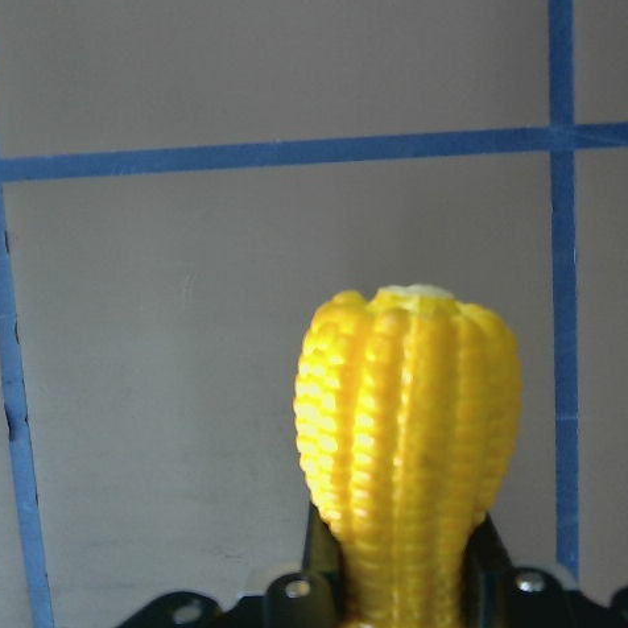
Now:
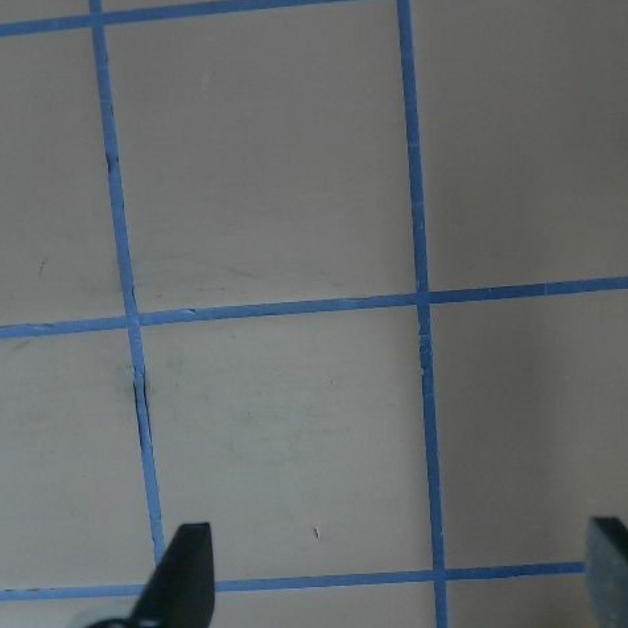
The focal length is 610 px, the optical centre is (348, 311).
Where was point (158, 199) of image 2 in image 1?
[99, 490]
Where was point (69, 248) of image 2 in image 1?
out of view
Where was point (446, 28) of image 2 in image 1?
out of view
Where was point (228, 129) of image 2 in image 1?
[228, 376]
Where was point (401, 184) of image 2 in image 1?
[540, 483]
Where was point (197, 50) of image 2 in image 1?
[173, 235]
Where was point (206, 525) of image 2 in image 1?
on the gripper
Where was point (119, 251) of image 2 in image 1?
[29, 572]
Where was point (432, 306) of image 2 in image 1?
out of view
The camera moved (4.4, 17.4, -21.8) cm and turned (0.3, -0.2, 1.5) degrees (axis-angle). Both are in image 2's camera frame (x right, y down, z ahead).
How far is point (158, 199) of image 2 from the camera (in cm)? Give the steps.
Match in image 1: (99, 490)
Lens distortion: small
With the camera's turn undone = (99, 490) rotated by (-0.3, 0.2, -1.5) degrees = (106, 500)
Shift in y = 500 - 199 = 301 px
Pixels from centre = 500 - 311 = 189 px
Depth = (focal length * move down - pixels from centre * move ahead) / shift = (610 * 17.4 - 189 * (-21.8)) / 301 = (10614 - (-4120.2)) / 301 = 14734.2 / 301 = 49.0 cm
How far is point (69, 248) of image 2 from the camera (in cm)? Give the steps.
Match in image 1: out of view, so can't triangulate
Depth ~ 49.8 cm
